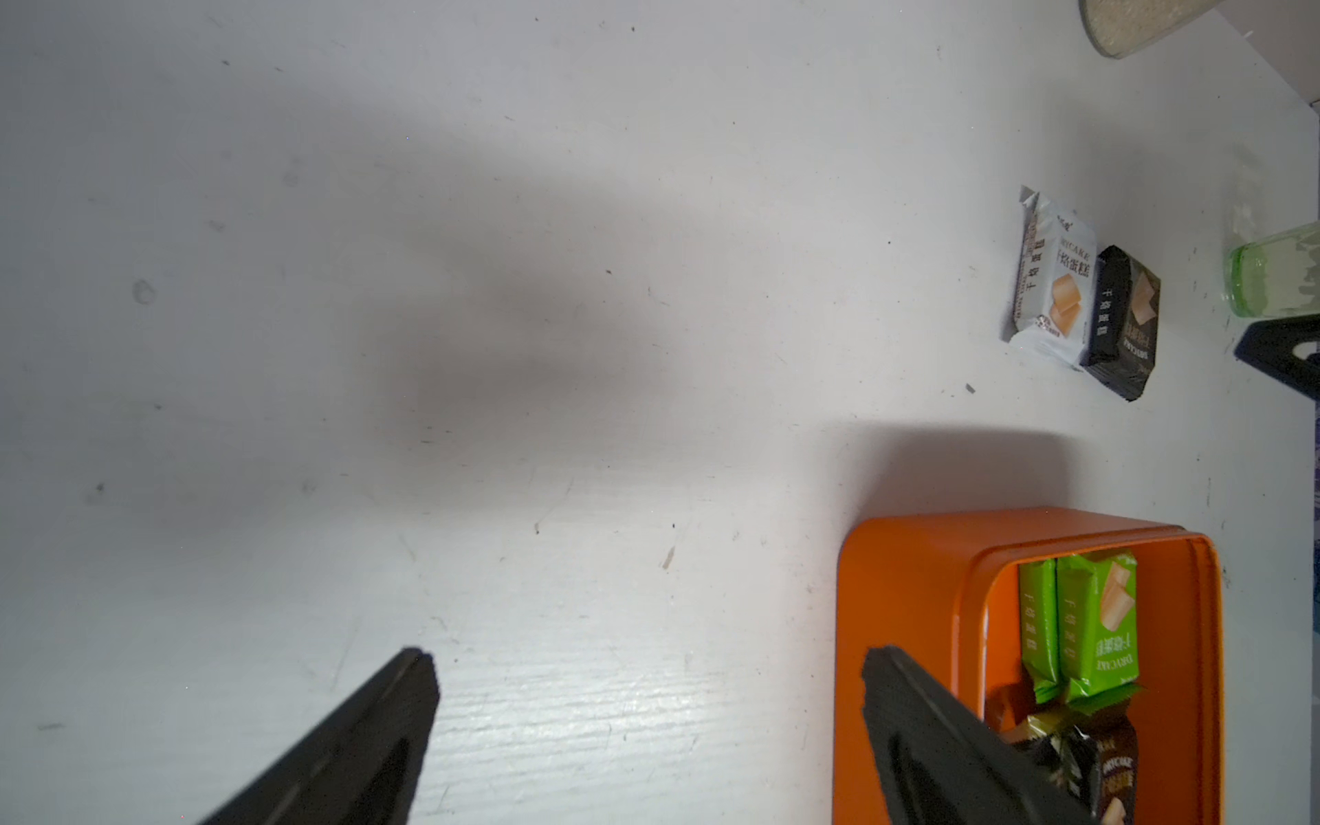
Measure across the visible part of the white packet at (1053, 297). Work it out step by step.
Actual size ~ 7.8 cm
Edges: (1050, 354), (1060, 207)
Apparent size = sqrt((1060 - 1050)**2 + (354 - 207)**2) = 147 px
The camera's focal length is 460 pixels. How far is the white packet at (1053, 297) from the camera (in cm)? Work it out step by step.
Depth = focal length * actual size / apparent size = 460 * 7.8 / 147 = 24.4 cm
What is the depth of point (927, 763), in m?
0.076
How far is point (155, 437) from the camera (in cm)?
11.8
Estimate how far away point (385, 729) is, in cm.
7.8
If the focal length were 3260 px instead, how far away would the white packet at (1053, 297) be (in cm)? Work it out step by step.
Depth = focal length * actual size / apparent size = 3260 * 7.8 / 147 = 173.0 cm
